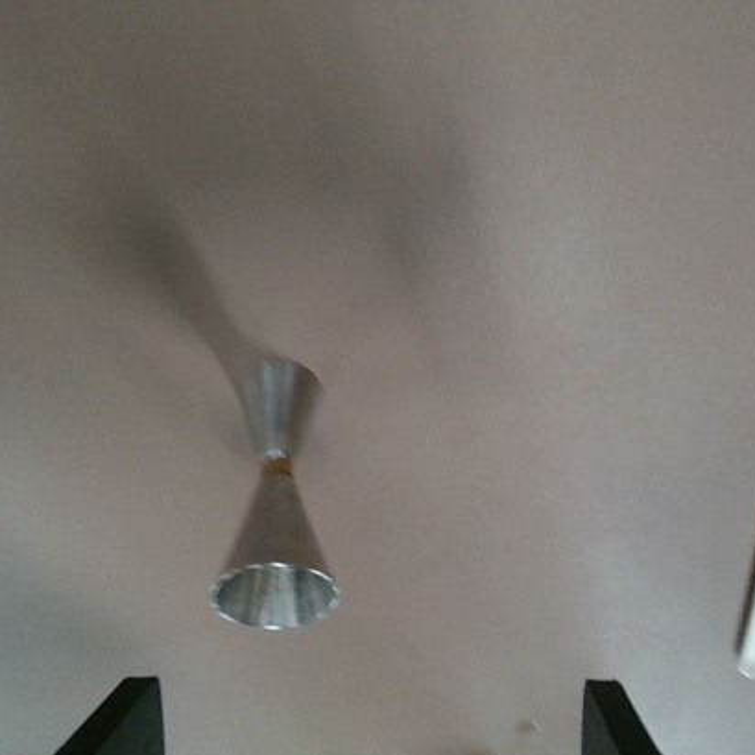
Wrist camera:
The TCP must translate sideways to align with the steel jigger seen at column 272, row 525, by 0.046 meters left.
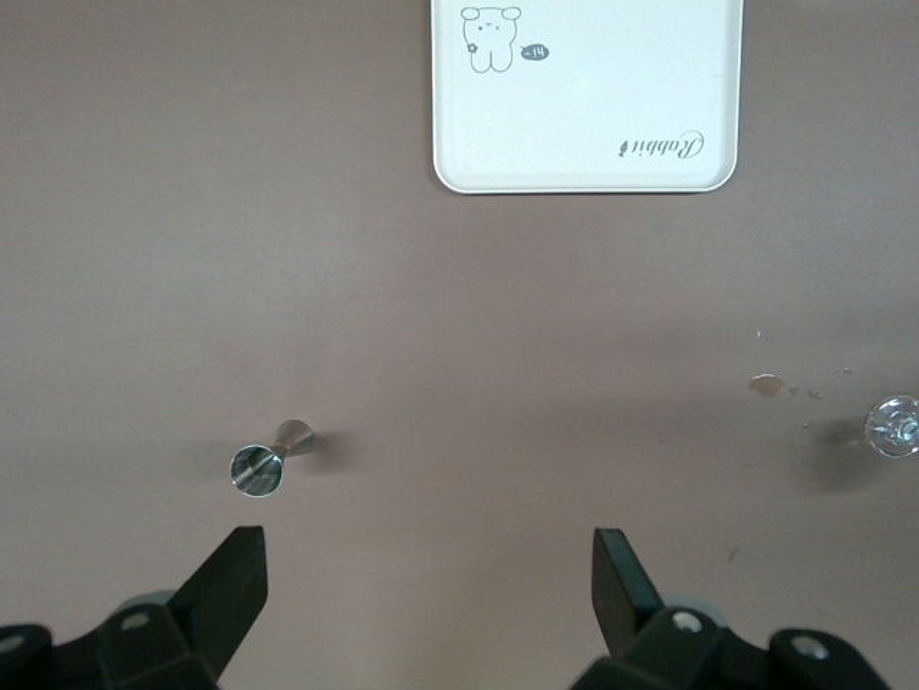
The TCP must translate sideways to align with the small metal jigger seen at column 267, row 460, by 0.169 meters left.
